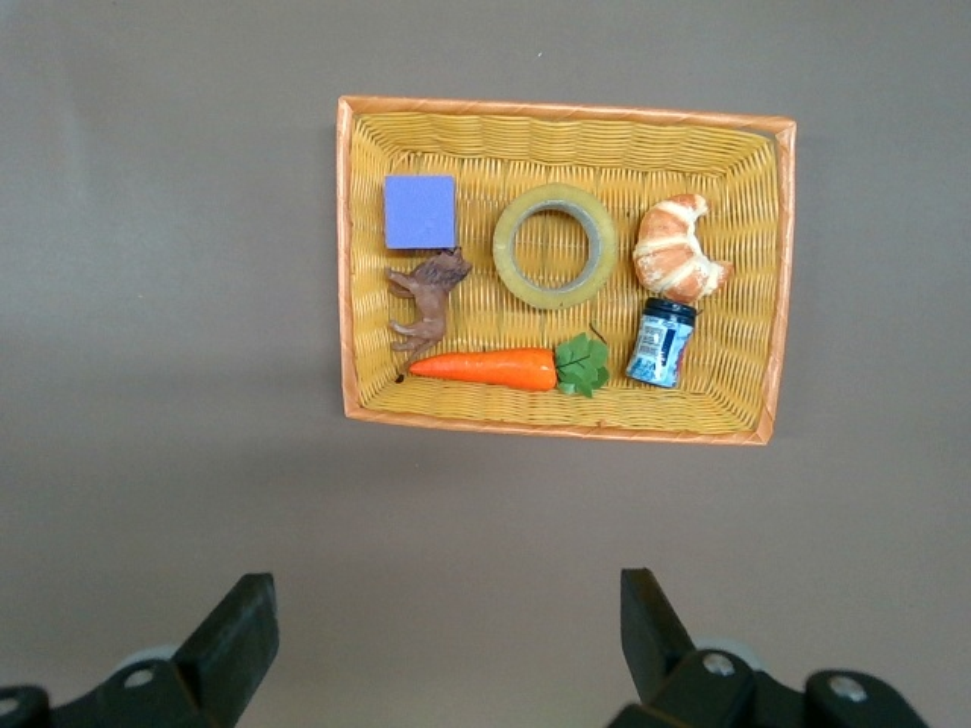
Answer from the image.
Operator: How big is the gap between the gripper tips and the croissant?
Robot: The fingertips are 42.8 centimeters from the croissant.
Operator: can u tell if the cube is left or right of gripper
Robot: Hmm, left.
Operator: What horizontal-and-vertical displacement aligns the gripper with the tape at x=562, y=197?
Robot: 7.9 centimeters right and 16.6 centimeters up.
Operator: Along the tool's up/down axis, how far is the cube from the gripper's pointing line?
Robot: You need 16.0 centimeters up.
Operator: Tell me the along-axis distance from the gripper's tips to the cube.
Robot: The cube is 35.7 centimeters ahead.
